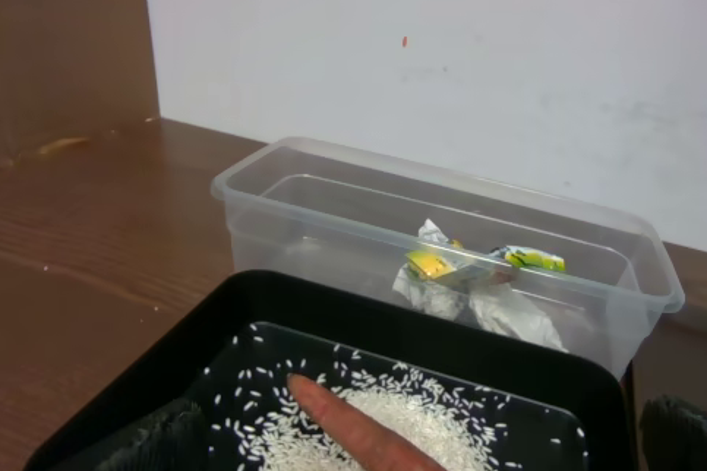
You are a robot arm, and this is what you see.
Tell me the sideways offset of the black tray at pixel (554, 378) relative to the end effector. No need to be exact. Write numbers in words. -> Right ninety millimetres
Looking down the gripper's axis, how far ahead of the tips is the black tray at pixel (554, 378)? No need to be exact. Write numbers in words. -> One hundred eighty-one millimetres
